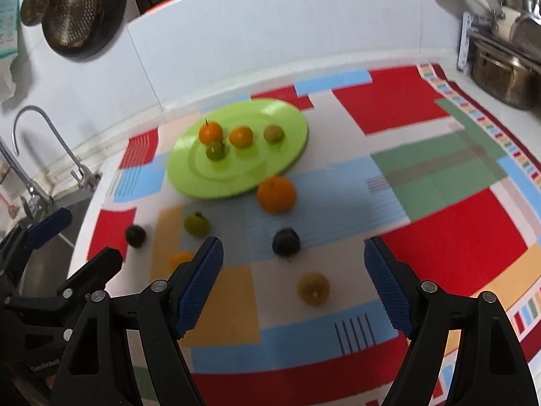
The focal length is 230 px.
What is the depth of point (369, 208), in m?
0.234
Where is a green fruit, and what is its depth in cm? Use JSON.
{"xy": [197, 225], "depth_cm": 23.0}
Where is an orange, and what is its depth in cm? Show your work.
Location: (276, 194)
Opposite edges: (256, 194), (296, 194)
Size in the image = 296 - 256 = 40 px
Actual size ~ 4.0 cm
Distance = focal length * actual size / size in the image = 230 * 4.0 / 40 = 23.0 cm
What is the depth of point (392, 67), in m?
0.425
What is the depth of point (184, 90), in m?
0.399
